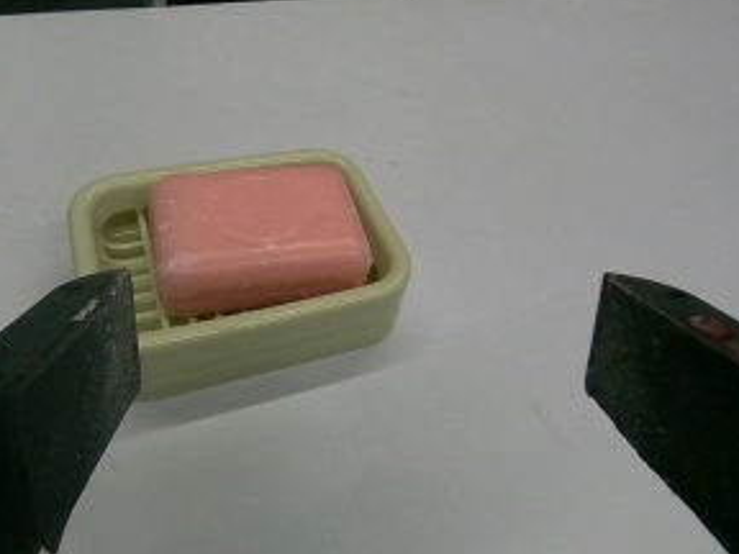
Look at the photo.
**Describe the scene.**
A pink bar of soap rests in a pale yellow-green soap dish with a slatted bottom, on a plain light surface. Two dark gripper fingers reach in from the lower left and right edges, with the left one overlapping the view of the dish.

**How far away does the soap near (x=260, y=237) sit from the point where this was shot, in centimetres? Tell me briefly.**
I'd say 19.3 centimetres.

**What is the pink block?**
It is a bar of soap.

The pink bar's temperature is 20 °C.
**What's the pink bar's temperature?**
20 °C

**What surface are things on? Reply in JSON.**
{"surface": "plain, light grey or white flat surface"}

